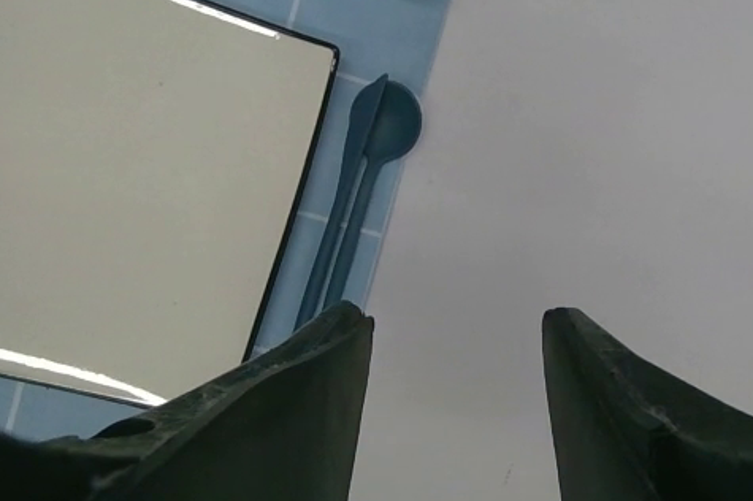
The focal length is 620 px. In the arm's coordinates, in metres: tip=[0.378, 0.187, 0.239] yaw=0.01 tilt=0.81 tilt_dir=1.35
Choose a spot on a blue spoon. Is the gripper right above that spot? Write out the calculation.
Blue spoon: pixel (397, 127)
Spot straight below the gripper: (374, 236)
Offset right in the picture ≈ 0.012 m
Offset up in the picture ≈ 0.062 m
Picture right, in the arm's axes = (cos(yaw), sin(yaw)) = (cos(0.01), sin(0.01)) = (1.000, 0.010)
Picture up, in the arm's axes = (-sin(yaw), cos(yaw)) = (-0.010, 1.000)
Move = offset right · picture right + offset up · picture up = 0.012 · (1.000, 0.010) + 0.062 · (-0.010, 1.000) = (0.011, 0.062) m
Goal = tip + move = (0.378, 0.187) + (0.011, 0.062) = (0.389, 0.249) m
Length of the move = √(0.011² + 0.062²) = 0.063 m
Lined up (within 0.02 m)? 0.063 ≥ 0.02, so no
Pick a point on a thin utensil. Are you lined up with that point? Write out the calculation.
Thin utensil: pixel (368, 100)
Spot straight below the gripper: (374, 236)
Offset right in the picture ≈ -0.003 m
Offset up in the picture ≈ 0.077 m
Picture right, in the arm's axes = (cos(yaw), sin(yaw)) = (cos(0.01), sin(0.01)) = (1.000, 0.010)
Picture up, in the arm's axes = (-sin(yaw), cos(yaw)) = (-0.010, 1.000)
Move = offset right · picture right + offset up · picture up = -0.003 · (1.000, 0.010) + 0.077 · (-0.010, 1.000) = (-0.004, 0.077) m
Goal = tip + move = (0.378, 0.187) + (-0.004, 0.077) = (0.374, 0.264) m
Length of the move = √((-0.004)² + 0.077²) = 0.077 m
Lined up (within 0.02 m)? 0.077 ≥ 0.02, so no
